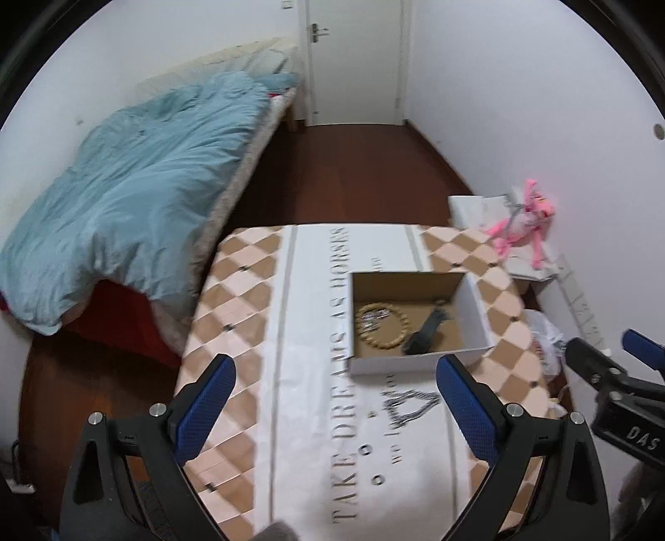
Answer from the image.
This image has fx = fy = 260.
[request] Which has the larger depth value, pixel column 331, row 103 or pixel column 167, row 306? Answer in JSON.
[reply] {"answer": "pixel column 331, row 103"}
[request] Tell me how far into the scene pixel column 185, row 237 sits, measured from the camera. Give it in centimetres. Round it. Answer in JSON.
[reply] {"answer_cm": 41}
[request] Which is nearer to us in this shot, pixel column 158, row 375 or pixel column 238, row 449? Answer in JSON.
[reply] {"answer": "pixel column 238, row 449"}
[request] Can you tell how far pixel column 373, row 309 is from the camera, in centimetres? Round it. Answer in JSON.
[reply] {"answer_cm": 38}
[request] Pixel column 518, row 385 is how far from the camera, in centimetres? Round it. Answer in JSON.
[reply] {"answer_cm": 29}
